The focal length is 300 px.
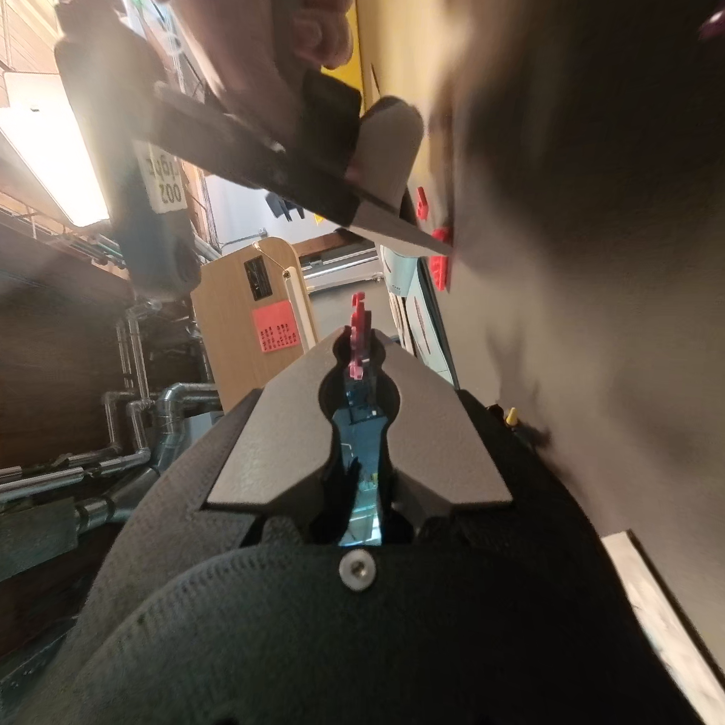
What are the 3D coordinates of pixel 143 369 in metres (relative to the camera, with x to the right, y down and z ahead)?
(-2.032, 0.068, 2.820)

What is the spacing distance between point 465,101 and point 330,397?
5.03 inches

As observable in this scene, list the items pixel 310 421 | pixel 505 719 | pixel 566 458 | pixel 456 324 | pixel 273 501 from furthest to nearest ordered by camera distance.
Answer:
1. pixel 456 324
2. pixel 566 458
3. pixel 310 421
4. pixel 273 501
5. pixel 505 719

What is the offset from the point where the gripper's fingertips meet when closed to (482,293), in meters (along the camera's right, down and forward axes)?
(0.059, -0.019, 0.000)

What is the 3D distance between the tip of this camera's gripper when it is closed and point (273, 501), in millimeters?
101

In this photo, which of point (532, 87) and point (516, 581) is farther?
point (532, 87)

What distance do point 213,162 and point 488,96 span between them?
109mm

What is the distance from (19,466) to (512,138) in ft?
9.370

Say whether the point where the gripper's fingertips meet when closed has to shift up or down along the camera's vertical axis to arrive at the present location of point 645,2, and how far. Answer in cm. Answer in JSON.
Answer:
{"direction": "up", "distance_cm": 4.6}

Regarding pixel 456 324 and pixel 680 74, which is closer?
pixel 680 74

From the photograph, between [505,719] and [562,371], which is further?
[562,371]

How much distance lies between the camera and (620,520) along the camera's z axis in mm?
91

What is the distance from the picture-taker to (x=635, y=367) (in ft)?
0.236

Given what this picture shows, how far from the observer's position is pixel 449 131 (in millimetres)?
142

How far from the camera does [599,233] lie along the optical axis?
73 mm

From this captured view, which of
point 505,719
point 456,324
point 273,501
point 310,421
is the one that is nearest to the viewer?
point 505,719

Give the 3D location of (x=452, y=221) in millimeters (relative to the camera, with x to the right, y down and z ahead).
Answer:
(50, -78, 168)

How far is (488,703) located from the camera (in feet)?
0.124

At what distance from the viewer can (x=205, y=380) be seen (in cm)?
357.1

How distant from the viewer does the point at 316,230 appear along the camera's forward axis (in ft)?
14.941

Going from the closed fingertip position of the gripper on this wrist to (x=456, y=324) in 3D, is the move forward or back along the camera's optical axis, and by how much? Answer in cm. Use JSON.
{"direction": "forward", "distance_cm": 5.7}

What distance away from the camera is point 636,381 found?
73 mm

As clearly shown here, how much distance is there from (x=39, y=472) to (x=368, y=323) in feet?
9.405

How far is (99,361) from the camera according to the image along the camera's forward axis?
8.811 feet

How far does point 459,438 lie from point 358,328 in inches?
2.53

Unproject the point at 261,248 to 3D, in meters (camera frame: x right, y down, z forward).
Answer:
(-0.171, -0.193, 0.515)
